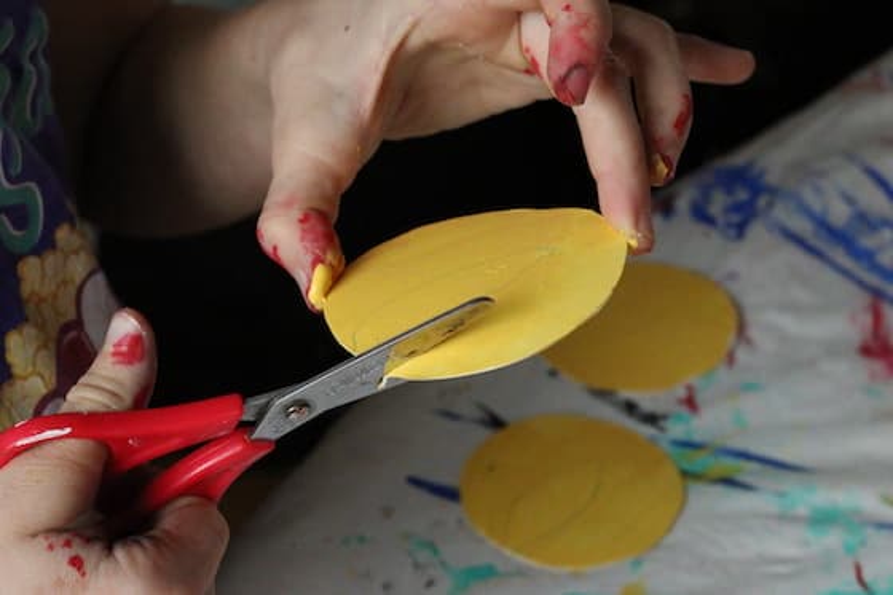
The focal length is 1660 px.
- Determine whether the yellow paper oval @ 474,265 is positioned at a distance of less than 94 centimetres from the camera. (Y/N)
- Y
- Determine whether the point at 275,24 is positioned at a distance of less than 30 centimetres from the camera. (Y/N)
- N
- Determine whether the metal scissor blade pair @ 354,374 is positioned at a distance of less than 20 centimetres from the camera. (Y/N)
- N
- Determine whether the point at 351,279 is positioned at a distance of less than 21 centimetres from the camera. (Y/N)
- N
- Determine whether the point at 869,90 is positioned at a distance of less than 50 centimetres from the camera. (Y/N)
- N
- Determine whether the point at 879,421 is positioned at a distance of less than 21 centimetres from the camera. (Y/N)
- N
